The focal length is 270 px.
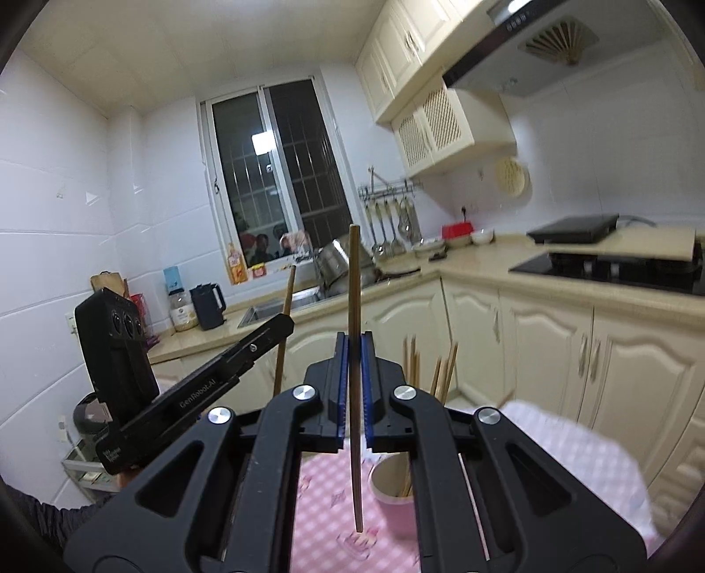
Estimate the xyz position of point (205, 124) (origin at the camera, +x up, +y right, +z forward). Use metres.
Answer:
(1.039, -1.060, 1.514)

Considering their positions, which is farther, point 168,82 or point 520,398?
point 168,82

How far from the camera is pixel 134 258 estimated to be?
3.982 feet

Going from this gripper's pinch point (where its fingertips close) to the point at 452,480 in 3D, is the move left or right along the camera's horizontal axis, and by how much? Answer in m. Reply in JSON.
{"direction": "right", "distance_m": 0.020}

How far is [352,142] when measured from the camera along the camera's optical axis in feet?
5.597

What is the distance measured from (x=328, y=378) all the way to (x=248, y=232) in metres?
1.763

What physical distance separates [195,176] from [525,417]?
191.1 centimetres

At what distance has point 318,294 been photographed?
1.526 meters

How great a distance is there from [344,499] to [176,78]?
7.212ft

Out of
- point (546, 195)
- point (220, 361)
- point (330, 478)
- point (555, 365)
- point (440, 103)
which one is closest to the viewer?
point (220, 361)

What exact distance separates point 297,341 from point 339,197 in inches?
41.89

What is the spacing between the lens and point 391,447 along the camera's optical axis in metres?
0.067

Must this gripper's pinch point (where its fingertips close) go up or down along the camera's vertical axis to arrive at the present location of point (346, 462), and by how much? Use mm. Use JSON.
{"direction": "down", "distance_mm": 288}

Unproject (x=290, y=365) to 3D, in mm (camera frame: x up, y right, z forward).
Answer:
(-414, -286, 1131)

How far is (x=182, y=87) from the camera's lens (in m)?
1.288

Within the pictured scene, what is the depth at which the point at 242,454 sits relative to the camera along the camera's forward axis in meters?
0.061

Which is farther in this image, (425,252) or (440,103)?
(425,252)

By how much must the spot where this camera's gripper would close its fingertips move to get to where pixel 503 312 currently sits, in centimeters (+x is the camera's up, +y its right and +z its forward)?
(-11.3, 54.3, 75.3)

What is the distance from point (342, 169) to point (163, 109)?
1.433 metres

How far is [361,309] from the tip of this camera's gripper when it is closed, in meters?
1.075

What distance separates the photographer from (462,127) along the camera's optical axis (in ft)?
3.604

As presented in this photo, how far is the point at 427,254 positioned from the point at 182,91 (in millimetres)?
2086

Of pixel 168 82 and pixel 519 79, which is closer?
pixel 519 79

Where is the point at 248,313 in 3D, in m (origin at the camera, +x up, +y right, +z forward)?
(-0.230, -0.590, 1.415)

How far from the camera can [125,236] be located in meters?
1.184

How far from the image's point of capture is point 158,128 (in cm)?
132.5

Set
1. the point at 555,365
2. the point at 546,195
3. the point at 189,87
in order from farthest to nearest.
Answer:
1. the point at 189,87
2. the point at 546,195
3. the point at 555,365
